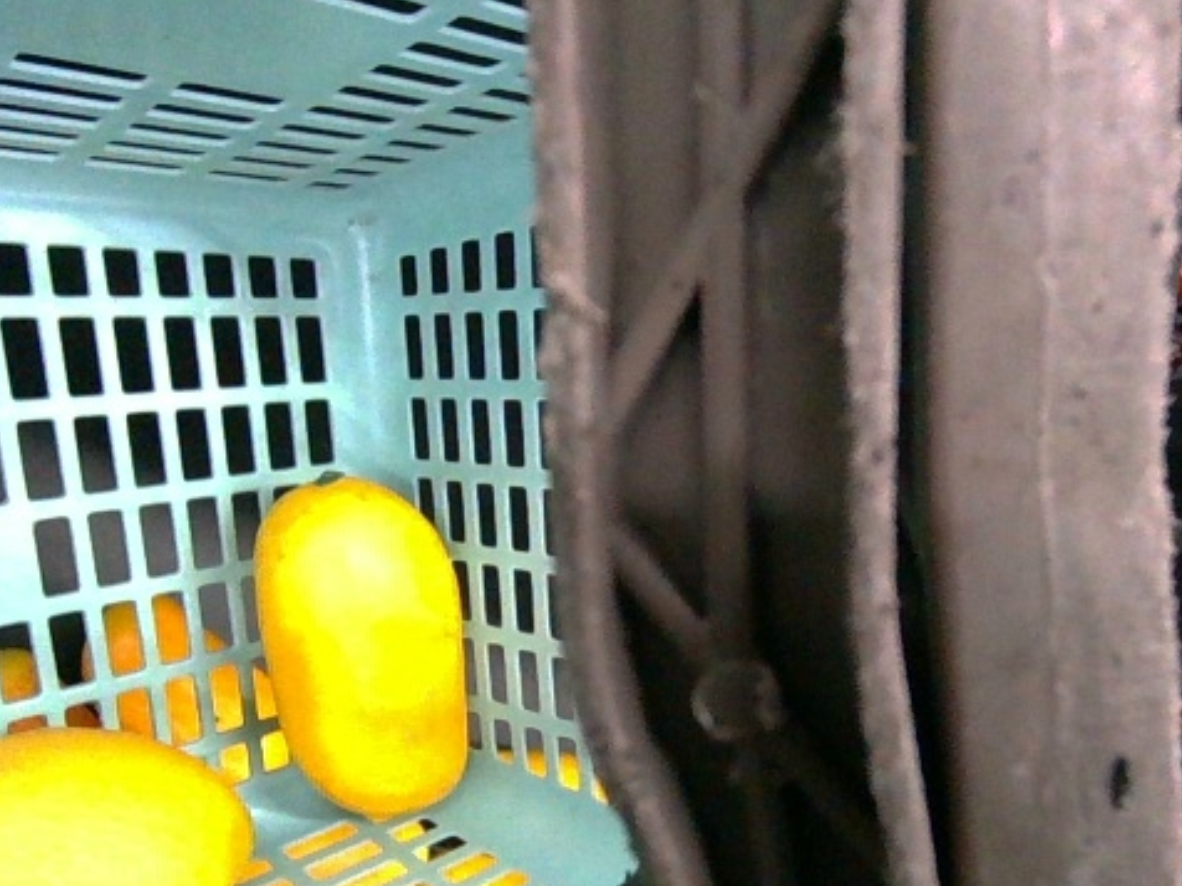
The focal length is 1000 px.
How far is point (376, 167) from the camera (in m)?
0.28
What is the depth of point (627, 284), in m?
0.08
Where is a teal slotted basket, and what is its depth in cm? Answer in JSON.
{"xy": [227, 95], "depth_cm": 21.5}
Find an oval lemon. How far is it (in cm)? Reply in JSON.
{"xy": [65, 857], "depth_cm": 23.3}
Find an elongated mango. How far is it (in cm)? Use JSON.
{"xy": [361, 648], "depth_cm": 29.6}
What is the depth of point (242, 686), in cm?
31.1
